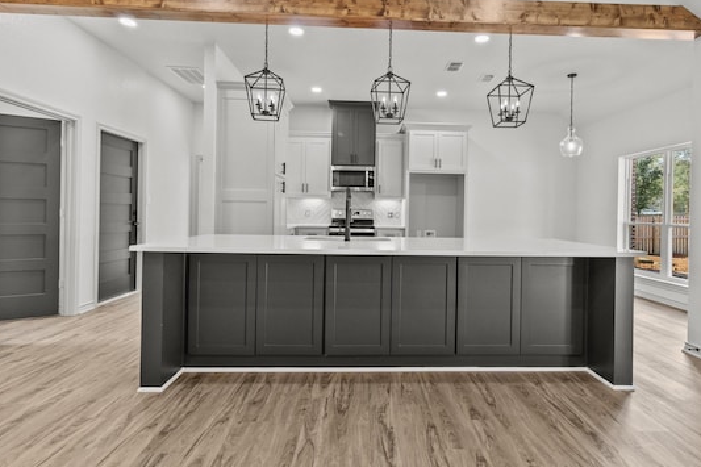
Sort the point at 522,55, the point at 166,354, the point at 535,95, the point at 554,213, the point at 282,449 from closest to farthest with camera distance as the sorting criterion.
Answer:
the point at 282,449 → the point at 166,354 → the point at 522,55 → the point at 535,95 → the point at 554,213

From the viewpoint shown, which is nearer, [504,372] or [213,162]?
[504,372]

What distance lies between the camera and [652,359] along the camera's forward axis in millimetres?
3451

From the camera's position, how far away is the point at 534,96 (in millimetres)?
6134

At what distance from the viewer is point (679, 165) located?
551 centimetres

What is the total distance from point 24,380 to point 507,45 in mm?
4974

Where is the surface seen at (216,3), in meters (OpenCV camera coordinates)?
(-1.02, -1.76, 3.30)

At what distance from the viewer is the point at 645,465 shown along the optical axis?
199 cm

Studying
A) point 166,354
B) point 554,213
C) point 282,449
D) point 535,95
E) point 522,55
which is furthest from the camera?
point 554,213

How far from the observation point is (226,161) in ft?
16.1

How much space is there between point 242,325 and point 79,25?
367 centimetres

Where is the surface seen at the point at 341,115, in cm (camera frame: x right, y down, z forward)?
(-13, -179, 645)

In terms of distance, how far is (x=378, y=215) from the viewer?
702 centimetres

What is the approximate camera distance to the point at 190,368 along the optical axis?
318 centimetres

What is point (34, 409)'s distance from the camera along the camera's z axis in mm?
2597

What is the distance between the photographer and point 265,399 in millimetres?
2711

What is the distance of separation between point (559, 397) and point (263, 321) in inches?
80.1

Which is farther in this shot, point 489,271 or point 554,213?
point 554,213

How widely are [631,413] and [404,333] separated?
1.46 meters

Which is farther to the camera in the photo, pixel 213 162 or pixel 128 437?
pixel 213 162

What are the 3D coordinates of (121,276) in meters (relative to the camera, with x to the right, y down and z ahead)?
(-2.94, 0.55, 5.71)

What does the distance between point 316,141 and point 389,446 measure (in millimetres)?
5270

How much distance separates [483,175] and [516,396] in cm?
499
